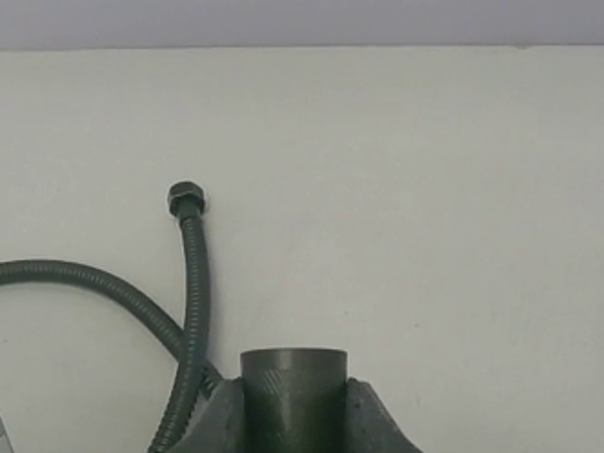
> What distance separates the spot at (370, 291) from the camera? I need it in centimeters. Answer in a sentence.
The spot at (370, 291) has a depth from the camera of 39.5 cm.
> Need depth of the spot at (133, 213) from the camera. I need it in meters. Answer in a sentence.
The spot at (133, 213) lies at roughly 0.493 m from the camera.
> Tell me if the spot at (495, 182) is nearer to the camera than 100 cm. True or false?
True.
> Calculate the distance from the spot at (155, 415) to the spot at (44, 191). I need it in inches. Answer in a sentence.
The spot at (155, 415) and the spot at (44, 191) sit about 9.4 in from each other.
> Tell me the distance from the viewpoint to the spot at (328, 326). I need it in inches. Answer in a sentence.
The estimated depth of the spot at (328, 326) from the camera is 15.1 in.
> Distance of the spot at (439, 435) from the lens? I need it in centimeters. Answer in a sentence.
The range from the camera to the spot at (439, 435) is 32.1 cm.
